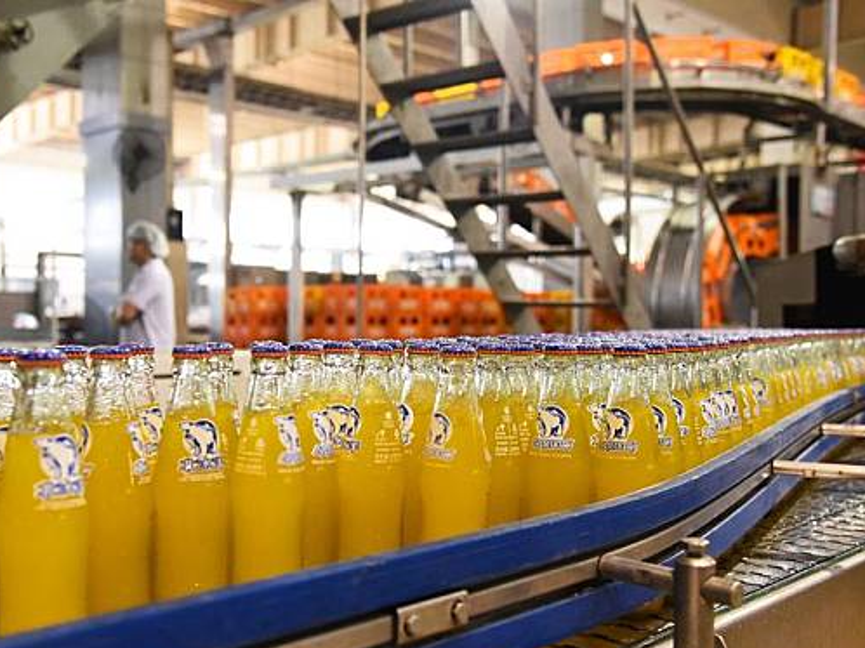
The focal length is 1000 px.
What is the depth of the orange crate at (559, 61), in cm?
568.0
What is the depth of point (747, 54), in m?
5.859
